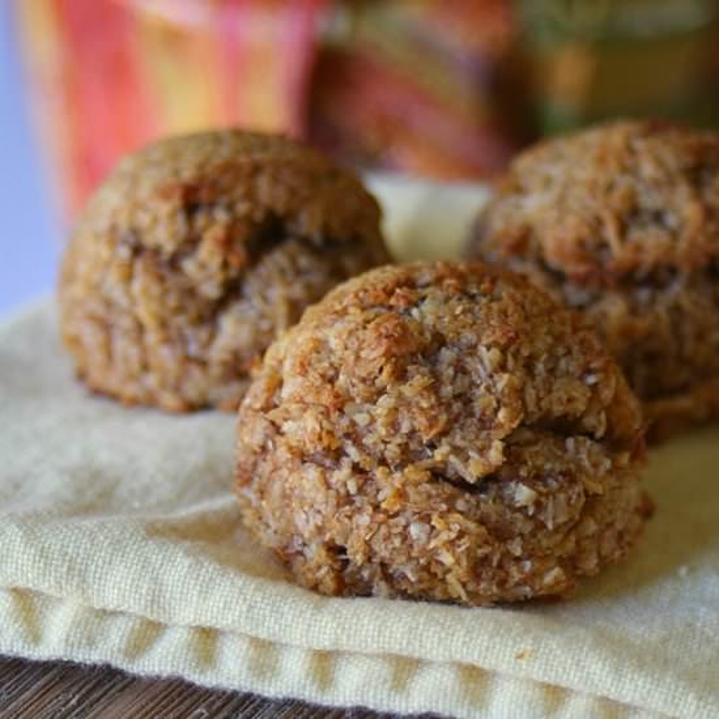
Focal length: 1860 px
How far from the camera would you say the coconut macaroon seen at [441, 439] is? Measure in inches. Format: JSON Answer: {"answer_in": 8.1}
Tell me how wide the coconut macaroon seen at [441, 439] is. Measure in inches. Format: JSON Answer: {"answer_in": 1.8}
